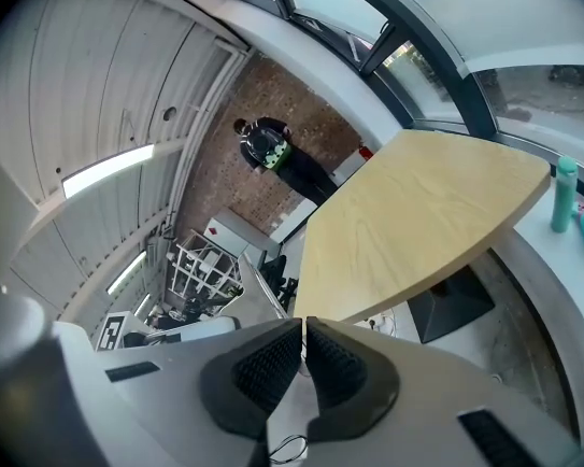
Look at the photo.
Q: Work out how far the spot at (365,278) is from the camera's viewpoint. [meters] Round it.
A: 0.3 m
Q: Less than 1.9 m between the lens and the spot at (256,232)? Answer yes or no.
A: no
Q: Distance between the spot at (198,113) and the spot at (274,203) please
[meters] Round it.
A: 2.1 m
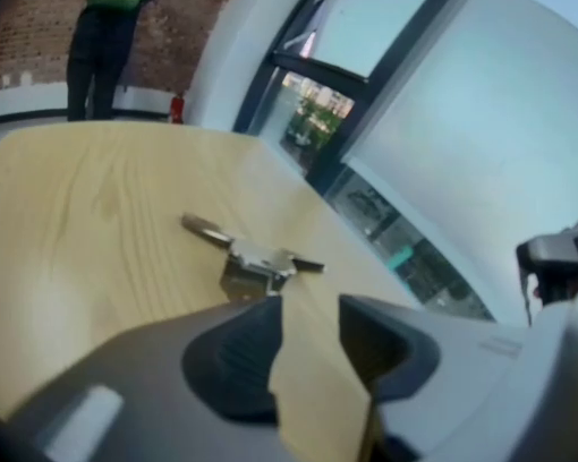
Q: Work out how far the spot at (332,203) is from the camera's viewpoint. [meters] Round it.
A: 0.9 m
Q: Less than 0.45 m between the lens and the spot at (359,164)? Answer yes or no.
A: no
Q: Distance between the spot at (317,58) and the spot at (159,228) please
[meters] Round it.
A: 1.4 m
